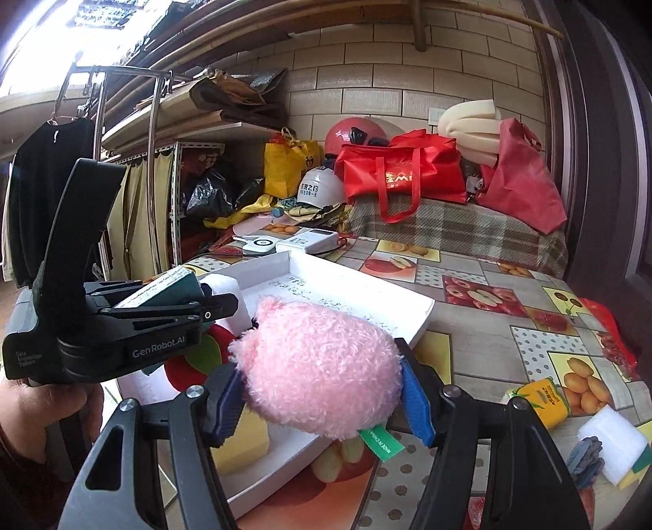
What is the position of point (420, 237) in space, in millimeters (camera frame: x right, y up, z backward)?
(291, 115, -709)

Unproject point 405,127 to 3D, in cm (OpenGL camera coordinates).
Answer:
(34.5, 62.9, -88.9)

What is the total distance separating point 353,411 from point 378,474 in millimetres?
96

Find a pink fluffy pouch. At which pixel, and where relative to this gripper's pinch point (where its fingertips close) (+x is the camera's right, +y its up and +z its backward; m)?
(318,367), offset (-0.003, 0.002, 0.039)

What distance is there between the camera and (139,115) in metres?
0.68

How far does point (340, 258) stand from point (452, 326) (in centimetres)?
27.6

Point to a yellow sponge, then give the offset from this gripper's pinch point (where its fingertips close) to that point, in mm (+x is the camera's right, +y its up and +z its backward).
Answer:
(245, 440), offset (-48, -62, 8)

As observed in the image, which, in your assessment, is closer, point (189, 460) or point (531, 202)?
point (189, 460)

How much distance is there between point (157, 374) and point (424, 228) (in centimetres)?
72.4

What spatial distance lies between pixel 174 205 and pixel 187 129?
336 mm

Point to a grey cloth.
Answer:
(587,457)

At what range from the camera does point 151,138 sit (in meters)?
0.63

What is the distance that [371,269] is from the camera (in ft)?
1.53

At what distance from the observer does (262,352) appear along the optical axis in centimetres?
9.6

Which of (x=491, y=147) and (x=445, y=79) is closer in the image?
(x=491, y=147)

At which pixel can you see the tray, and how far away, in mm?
[367,285], 325 mm

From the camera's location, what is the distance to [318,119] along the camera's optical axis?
39.92 inches

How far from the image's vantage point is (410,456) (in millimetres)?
140

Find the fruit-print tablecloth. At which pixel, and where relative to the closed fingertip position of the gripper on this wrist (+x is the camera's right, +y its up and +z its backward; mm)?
(489, 338), offset (214, -45, -138)

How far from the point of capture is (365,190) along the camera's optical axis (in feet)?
2.33

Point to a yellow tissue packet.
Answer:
(538, 400)

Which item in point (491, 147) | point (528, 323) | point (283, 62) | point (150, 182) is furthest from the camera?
point (283, 62)

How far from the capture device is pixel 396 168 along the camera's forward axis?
0.67 metres
